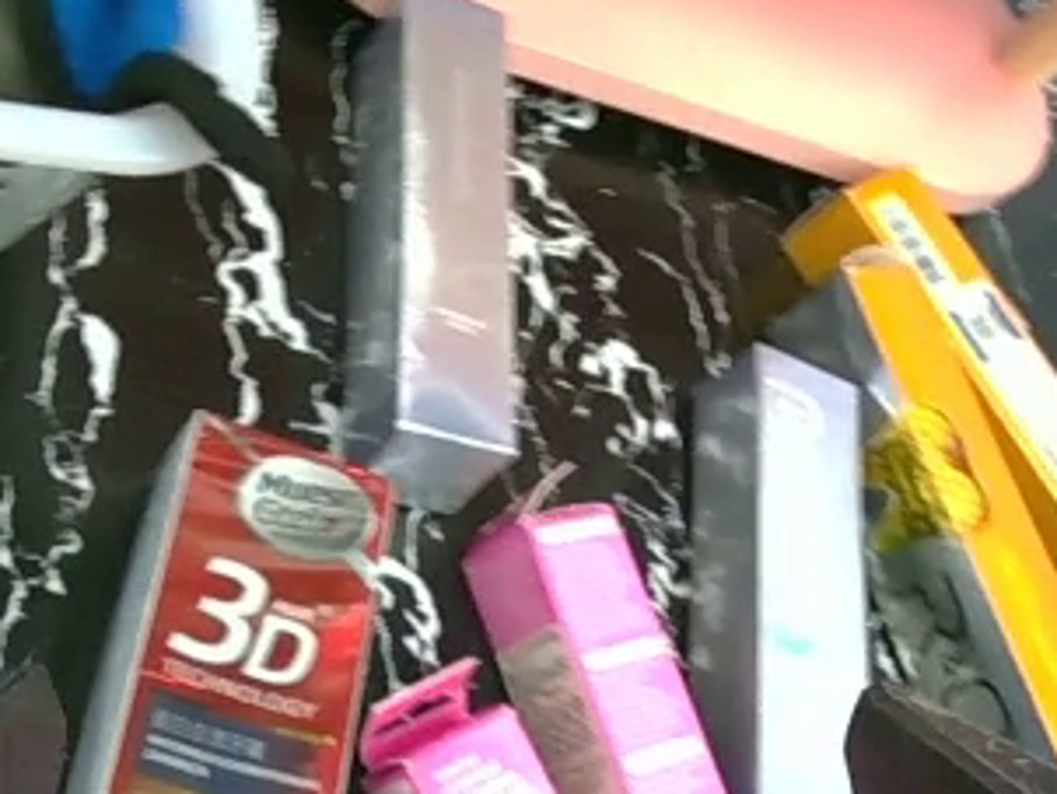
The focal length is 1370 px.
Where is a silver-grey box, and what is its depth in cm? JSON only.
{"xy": [428, 417], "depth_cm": 37.0}
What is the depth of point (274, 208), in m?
0.432
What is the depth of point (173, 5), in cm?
31.0
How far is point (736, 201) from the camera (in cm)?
54.3
